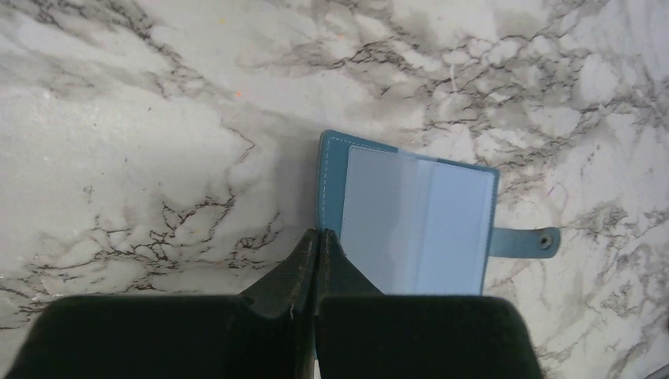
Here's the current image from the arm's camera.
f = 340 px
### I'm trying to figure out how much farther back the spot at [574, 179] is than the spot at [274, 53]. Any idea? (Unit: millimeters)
141 millimeters.

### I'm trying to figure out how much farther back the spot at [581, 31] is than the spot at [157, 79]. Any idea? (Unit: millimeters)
149 millimeters.

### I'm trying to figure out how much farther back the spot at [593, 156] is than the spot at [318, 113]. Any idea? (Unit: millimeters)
140 millimeters.

